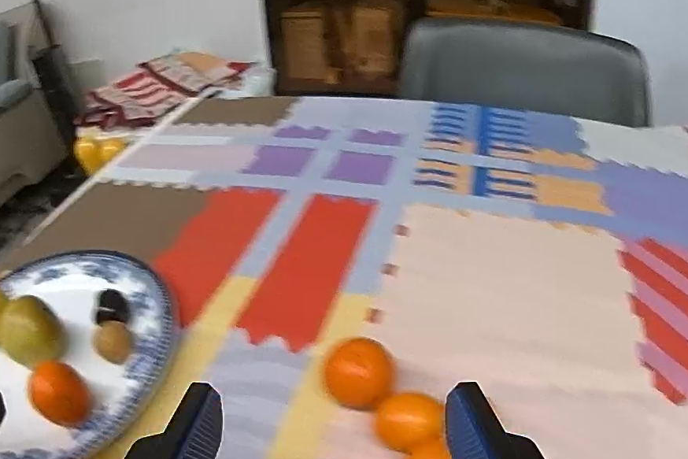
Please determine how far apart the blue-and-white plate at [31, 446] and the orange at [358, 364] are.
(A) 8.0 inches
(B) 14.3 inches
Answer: (A) 8.0 inches
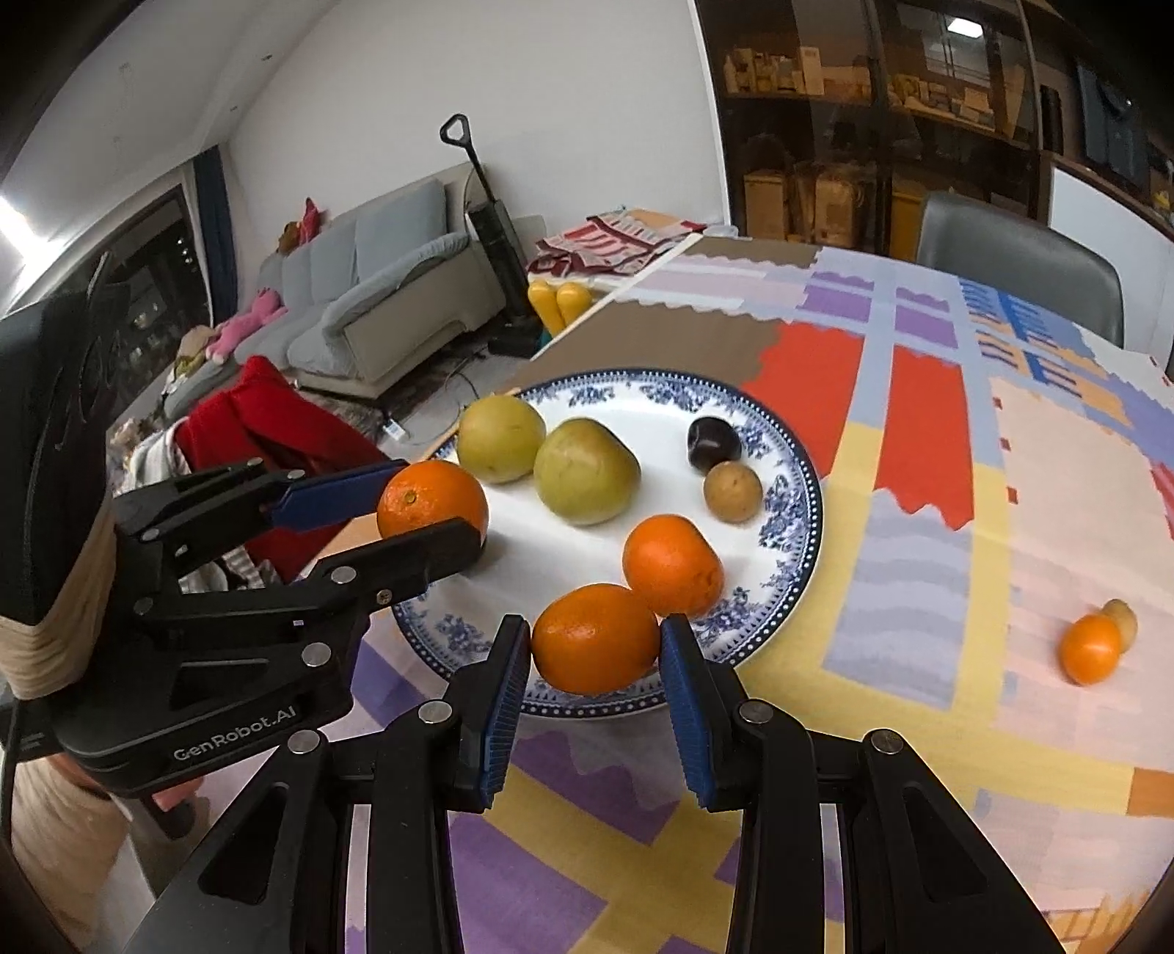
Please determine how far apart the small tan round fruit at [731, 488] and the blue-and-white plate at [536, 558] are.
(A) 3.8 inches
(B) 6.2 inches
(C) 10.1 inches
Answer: (A) 3.8 inches
